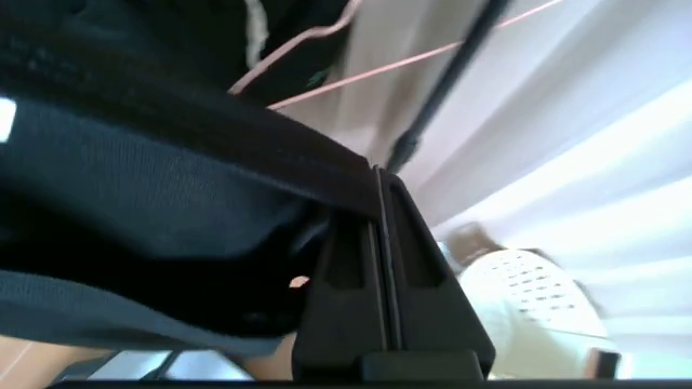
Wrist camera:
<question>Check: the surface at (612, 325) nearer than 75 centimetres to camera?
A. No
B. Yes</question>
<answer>A</answer>
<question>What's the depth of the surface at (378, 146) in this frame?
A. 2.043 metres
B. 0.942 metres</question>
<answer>B</answer>
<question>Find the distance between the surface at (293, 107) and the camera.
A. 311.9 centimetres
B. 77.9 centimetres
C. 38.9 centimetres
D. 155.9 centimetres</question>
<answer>B</answer>
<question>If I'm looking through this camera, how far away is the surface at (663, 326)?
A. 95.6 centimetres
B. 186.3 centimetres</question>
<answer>A</answer>
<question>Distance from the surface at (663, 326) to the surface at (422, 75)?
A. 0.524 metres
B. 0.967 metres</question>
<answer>B</answer>
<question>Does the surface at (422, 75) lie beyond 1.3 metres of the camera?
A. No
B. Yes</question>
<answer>A</answer>
